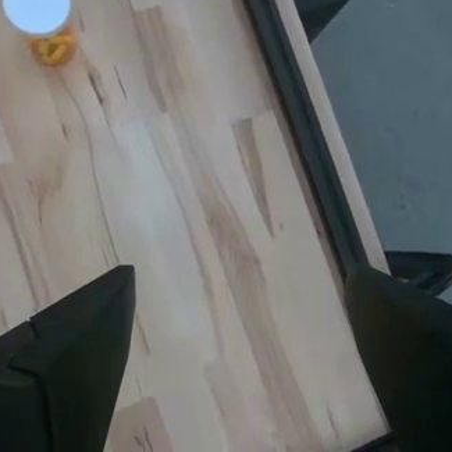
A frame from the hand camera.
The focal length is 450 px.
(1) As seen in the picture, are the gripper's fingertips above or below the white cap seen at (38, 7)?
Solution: Below.
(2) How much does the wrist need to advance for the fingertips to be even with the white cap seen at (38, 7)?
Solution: 23.8 cm.
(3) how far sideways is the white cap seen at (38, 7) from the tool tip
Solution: Left 12.1 cm.
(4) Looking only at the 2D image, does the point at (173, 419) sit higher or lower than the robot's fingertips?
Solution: Lower.
